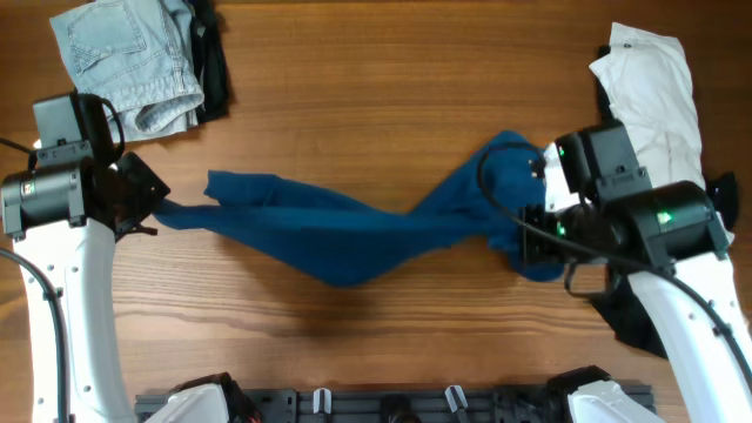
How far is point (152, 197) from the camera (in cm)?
62.9
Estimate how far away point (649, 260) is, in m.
0.412
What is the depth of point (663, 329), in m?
0.435
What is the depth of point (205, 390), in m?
0.650
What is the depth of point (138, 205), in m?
0.602
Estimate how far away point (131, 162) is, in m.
0.624
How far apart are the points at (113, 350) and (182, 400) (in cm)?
21.1
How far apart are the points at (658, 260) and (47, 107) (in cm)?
54.4
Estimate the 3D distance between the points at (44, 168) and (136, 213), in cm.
16.7
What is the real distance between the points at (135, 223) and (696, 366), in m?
0.580
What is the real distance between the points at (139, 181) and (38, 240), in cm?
20.8
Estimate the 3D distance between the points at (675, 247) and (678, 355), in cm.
8.7
